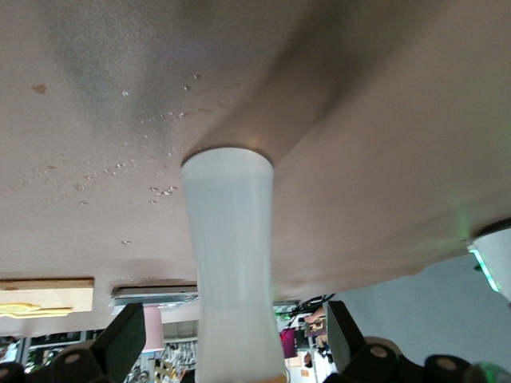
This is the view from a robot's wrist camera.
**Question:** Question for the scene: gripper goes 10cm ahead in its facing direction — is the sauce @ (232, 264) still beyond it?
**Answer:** No.

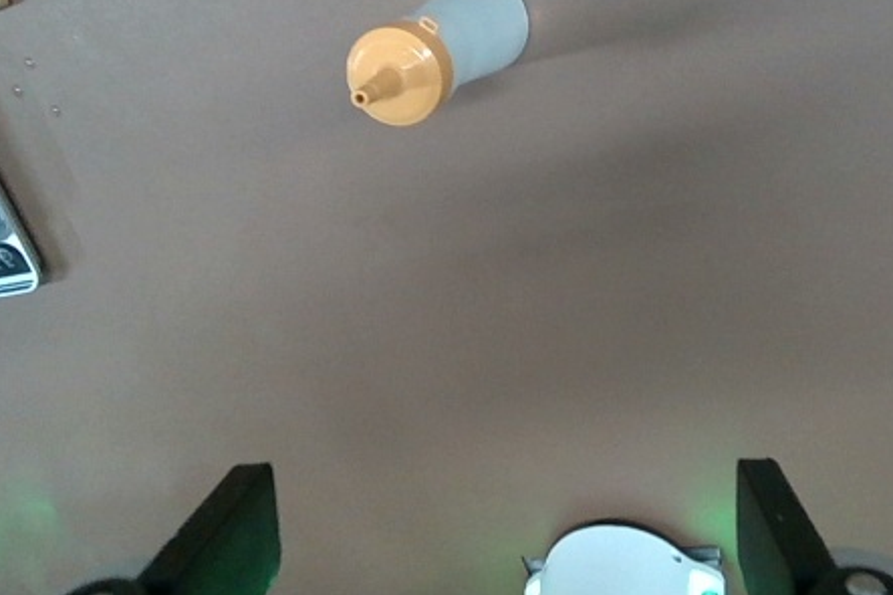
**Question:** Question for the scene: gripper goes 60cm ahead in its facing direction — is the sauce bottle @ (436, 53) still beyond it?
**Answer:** No.

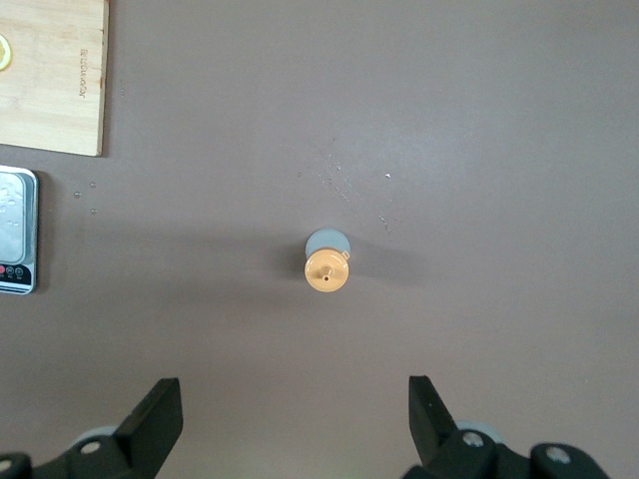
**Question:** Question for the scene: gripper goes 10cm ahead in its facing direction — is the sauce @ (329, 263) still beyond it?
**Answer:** Yes.

